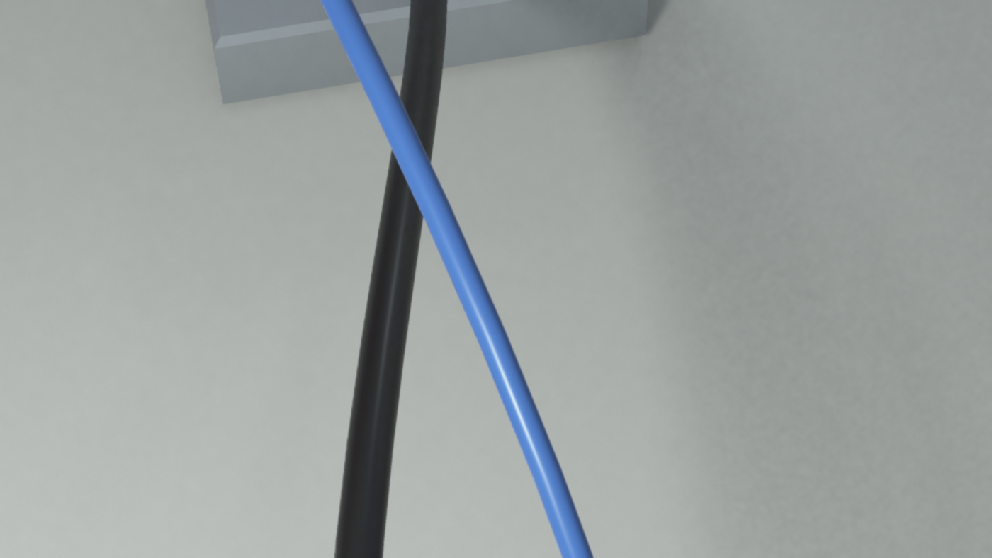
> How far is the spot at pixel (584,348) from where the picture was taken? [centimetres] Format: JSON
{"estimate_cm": 79.2}
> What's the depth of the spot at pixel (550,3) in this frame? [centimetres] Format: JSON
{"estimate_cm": 81.8}
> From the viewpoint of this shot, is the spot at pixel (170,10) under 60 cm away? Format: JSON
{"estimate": false}
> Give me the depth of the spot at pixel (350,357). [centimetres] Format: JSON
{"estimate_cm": 79.1}
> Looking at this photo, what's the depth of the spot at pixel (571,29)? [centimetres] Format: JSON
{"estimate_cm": 83.0}
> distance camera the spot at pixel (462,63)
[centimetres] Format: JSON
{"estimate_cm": 83.4}
